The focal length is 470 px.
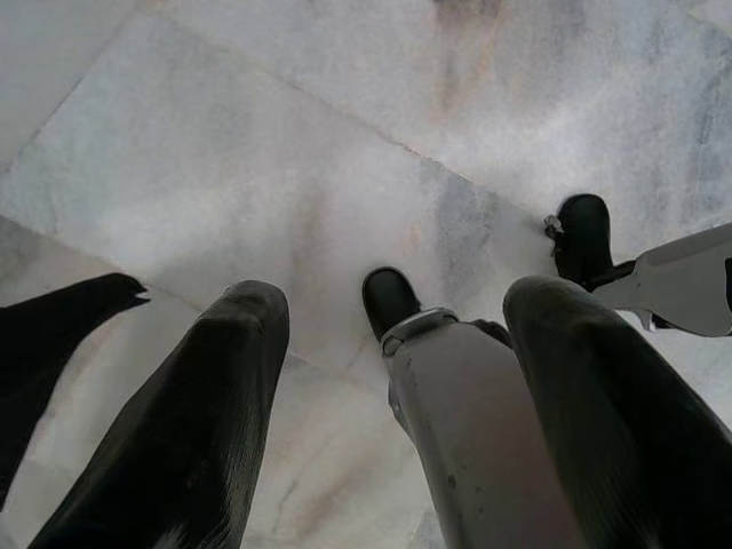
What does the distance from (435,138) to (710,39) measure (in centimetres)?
38.9

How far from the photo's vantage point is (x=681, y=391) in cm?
6.3

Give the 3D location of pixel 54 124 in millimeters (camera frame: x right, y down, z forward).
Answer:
(-409, -197, 595)

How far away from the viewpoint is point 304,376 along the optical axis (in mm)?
649

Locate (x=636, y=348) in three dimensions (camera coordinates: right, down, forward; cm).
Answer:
(3.9, 1.1, 6.9)

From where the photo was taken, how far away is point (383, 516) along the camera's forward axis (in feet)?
2.243

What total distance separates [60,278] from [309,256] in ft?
1.107

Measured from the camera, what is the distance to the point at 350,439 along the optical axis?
2.179 ft

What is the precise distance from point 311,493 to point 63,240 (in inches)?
19.34

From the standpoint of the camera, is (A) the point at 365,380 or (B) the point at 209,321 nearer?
(B) the point at 209,321

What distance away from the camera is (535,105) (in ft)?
2.021

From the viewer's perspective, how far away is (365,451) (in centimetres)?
66.7

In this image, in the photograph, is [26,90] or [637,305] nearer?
[637,305]

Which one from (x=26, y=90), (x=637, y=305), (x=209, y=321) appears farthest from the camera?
(x=26, y=90)

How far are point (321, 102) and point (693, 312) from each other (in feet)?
1.562

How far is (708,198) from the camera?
642mm

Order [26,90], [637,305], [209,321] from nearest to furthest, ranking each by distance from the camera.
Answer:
[209,321] → [637,305] → [26,90]

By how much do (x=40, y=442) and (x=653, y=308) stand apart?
2.590ft

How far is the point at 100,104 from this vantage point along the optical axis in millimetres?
593

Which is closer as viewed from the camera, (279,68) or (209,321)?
(209,321)

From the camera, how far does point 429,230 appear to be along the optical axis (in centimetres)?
63.0

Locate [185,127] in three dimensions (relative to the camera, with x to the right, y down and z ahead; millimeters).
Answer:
(-241, -194, 601)

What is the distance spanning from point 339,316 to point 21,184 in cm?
45.2
